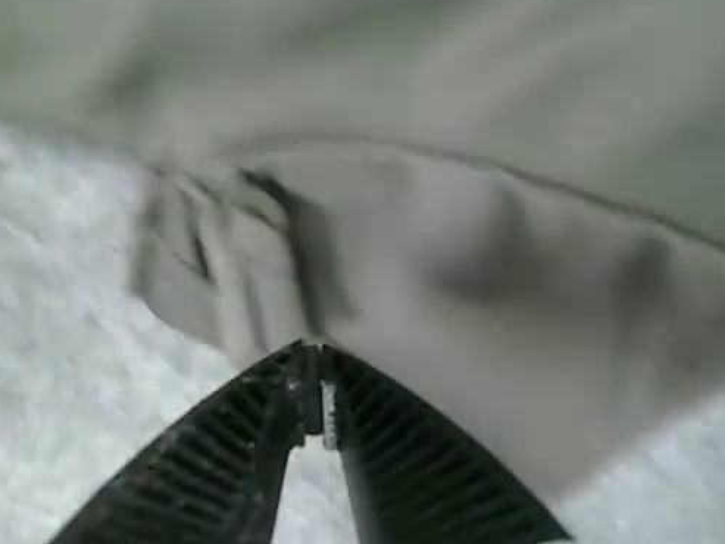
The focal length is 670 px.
Question: Could you estimate how far the spot at (x=415, y=100) is from the camera (inches)?
Answer: Approximately 5.2 inches.

Question: Could you estimate how far the spot at (x=124, y=416) is from the camera (inches)?
Answer: Approximately 7.3 inches.

Question: Could you estimate how far the spot at (x=355, y=36) is from the camera (inches)?
Answer: Approximately 5.0 inches.

Question: Could you estimate how far the spot at (x=521, y=22) is from the camera (inches)?
Answer: Approximately 4.9 inches.

Question: Could you estimate how far the spot at (x=140, y=262) is from the camera (inches)?
Answer: Approximately 6.3 inches.

Question: Could you estimate how far the spot at (x=552, y=221) is from the camera (inches)?
Answer: Approximately 5.6 inches.

Question: Report the depth value at the spot at (x=347, y=510). Use inches.
Answer: Approximately 7.8 inches.

